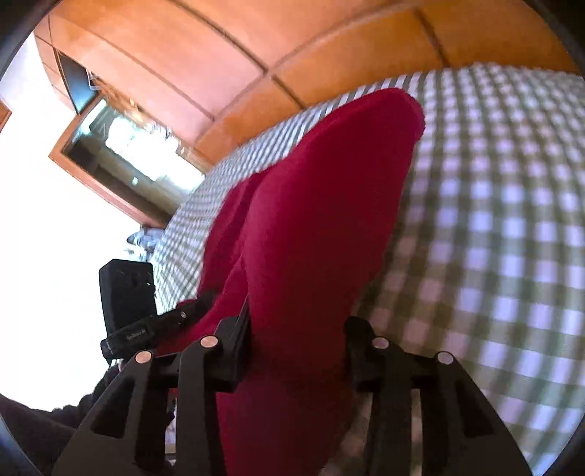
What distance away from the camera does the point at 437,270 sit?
0.136 m

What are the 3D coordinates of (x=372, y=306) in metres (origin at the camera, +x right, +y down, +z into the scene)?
(0.063, 0.047, 0.161)

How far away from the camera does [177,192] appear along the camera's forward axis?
10.666ft

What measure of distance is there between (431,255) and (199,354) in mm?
160

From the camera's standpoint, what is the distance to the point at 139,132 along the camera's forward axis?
242.1cm

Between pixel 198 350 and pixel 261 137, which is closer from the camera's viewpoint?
pixel 198 350

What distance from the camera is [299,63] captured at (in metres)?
0.369

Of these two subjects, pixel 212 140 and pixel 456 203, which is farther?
pixel 212 140

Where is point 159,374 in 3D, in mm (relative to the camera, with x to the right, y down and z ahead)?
(-47, 46, 61)

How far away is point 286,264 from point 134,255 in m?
2.469

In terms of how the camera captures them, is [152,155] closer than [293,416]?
No

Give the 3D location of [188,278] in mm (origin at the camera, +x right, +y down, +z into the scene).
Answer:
(-221, 72, 450)

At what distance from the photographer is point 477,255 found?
11.7cm

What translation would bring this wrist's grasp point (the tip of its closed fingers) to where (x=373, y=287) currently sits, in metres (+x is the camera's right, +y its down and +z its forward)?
(0.065, -0.004, 0.039)

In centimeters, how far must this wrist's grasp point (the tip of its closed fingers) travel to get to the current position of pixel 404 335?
8.2

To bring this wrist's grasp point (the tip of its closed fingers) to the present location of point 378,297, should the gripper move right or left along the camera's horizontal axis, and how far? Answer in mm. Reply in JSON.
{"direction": "right", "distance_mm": 67}

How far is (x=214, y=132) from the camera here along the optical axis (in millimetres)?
777

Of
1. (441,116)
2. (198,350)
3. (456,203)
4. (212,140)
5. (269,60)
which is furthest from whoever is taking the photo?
(212,140)

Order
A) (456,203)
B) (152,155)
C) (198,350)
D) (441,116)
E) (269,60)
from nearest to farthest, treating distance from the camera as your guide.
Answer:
(198,350) < (456,203) < (441,116) < (269,60) < (152,155)

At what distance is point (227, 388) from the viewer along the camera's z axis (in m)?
0.065

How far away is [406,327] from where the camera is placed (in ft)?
0.441

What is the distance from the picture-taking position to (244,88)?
1.656ft

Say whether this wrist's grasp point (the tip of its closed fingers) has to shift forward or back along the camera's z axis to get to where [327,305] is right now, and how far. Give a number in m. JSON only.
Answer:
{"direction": "back", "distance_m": 0.041}

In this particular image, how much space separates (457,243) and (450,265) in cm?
1.8

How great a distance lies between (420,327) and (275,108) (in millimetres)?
617

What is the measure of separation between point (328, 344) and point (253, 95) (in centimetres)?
64.7

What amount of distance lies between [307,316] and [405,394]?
1.91 inches
